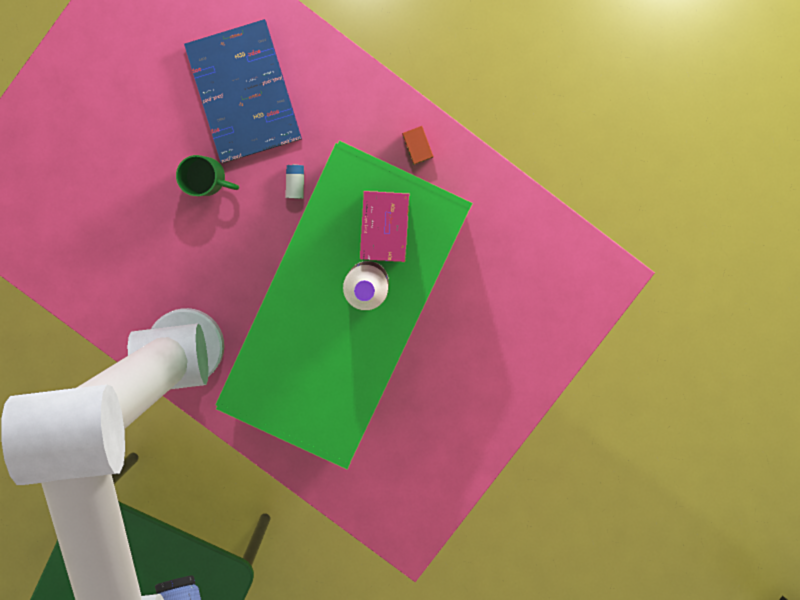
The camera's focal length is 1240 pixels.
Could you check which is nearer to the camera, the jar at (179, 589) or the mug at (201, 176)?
jar
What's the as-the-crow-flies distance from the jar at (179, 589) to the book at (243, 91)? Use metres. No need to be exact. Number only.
0.9
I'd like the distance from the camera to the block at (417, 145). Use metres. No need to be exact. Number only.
2.3
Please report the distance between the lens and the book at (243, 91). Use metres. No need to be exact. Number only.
2.3
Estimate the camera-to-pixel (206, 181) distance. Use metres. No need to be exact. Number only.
2.3
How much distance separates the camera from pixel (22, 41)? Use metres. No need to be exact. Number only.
3.2
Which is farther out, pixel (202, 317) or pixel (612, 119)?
pixel (612, 119)
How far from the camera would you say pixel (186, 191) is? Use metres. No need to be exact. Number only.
2.2
